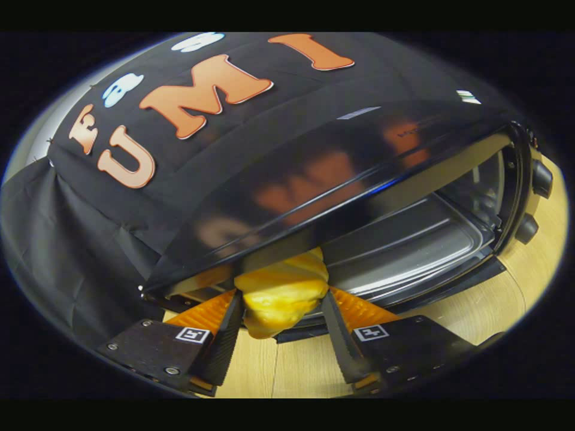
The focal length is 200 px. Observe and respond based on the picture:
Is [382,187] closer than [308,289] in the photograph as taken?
Yes

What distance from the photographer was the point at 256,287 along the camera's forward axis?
0.119m

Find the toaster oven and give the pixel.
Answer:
(350, 198)

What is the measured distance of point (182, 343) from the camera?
56 mm

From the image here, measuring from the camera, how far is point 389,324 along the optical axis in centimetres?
7.1

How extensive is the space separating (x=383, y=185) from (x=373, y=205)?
1.1 cm

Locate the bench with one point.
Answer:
(470,311)

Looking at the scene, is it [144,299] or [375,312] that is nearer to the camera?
[375,312]

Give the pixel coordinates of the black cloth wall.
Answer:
(74, 239)

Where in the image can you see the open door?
(403, 293)

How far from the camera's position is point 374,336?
0.064 meters

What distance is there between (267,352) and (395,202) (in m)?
0.280

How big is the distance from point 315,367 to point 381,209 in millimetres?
225

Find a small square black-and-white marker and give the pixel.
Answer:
(193,334)

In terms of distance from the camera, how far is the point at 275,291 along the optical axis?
11.5 cm

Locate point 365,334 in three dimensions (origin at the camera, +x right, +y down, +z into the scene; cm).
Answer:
(3.6, 6.1, 6.7)

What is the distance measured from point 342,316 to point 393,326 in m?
0.030

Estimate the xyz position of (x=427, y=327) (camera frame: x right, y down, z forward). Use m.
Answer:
(0.068, 0.060, 0.060)

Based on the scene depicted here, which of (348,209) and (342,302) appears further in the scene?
(342,302)

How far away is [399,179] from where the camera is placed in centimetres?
6.9

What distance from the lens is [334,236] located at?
0.086m

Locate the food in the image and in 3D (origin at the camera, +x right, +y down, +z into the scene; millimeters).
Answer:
[281,296], at (-4, 59, 114)

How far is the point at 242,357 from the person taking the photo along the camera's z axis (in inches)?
8.74
